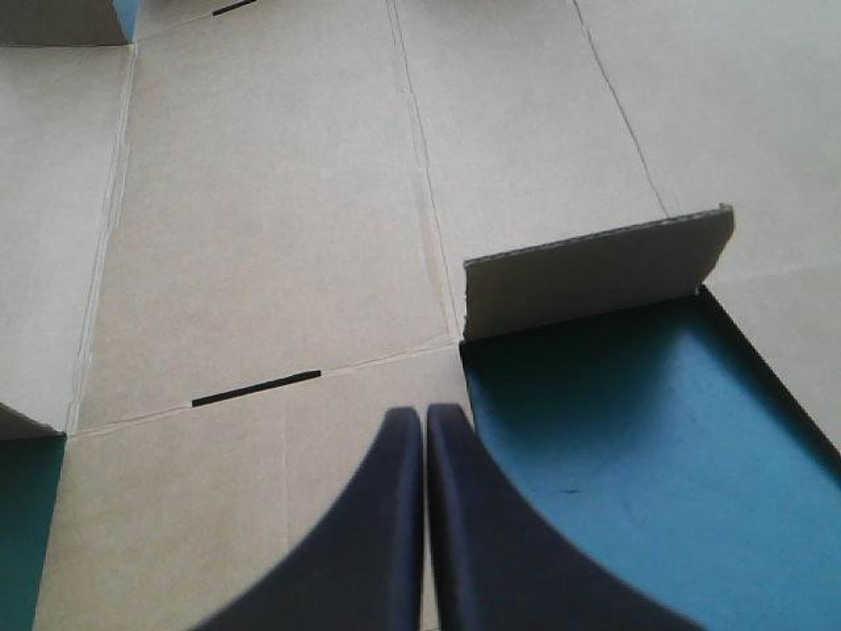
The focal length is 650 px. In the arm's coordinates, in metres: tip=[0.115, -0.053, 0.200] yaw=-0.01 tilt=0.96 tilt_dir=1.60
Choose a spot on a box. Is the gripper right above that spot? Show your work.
Box: pixel (263, 235)
Going straight down, the gripper lands at: (450, 585)
Offset right in the picture: about -0.087 m
Offset up in the picture: about 0.167 m
Picture right, in the arm's axes = (cos(yaw), sin(yaw)) = (cos(-0.01), sin(-0.01)) = (1.000, -0.010)
Picture up, in the arm's axes = (-sin(yaw), cos(yaw)) = (0.010, 1.000)
Move = offset right * picture right + offset up * picture up = -0.087 * (1.000, -0.010) + 0.167 * (0.010, 1.000) = (-0.085, 0.168) m
New position = tip + move = (0.115, -0.053) + (-0.085, 0.168) = (0.030, 0.115) m
Distance to move = sqrt((-0.085)^2 + 0.168^2) = 0.188 m
Lined up (within 0.02 m)? 0.188 >= 0.02, so no
